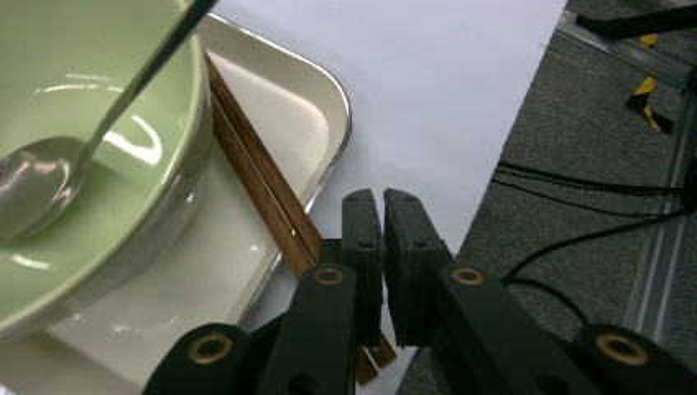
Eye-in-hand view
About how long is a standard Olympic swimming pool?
50 metres.
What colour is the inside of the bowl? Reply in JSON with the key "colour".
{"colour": "light green"}
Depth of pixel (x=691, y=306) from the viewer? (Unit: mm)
790
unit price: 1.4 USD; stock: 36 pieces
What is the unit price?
The unit price is 1.4 USD.
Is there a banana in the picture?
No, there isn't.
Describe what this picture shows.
A black gripper is over the edge of a white surface, next to a pale tray holding a green bowl with a metal spoon and a pair of brown wooden chopsticks, with a grey floor and black cables on the right.
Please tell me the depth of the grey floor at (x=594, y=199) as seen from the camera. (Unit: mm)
850
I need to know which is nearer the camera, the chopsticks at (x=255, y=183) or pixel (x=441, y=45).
chopsticks at (x=255, y=183)
